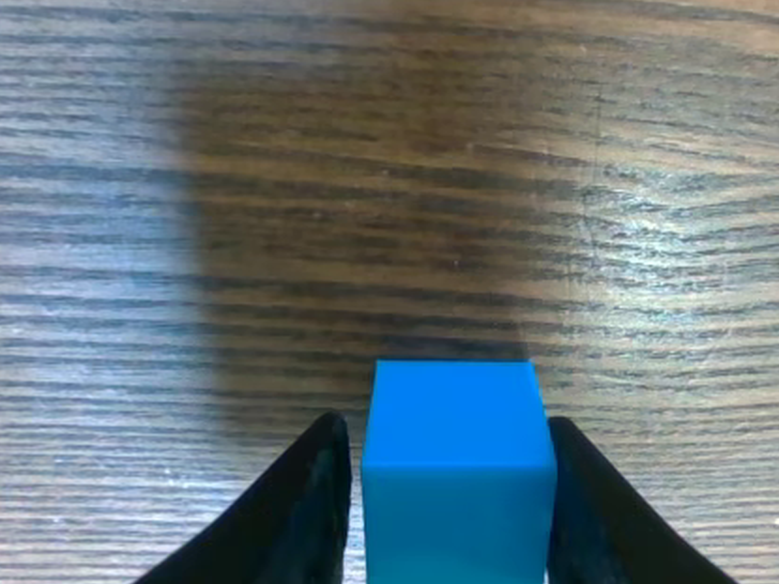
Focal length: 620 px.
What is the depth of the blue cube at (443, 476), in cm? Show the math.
True size ≈ 2.5 cm
Opposite edges: (363, 476), (554, 476)
Size in the image = 554 - 363 = 191 px
Distance = focal length · true size / size in the image = 620 · 2.5 / 191 = 8.1 cm
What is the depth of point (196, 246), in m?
0.09
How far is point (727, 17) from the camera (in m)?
0.09
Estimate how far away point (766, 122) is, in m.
0.09
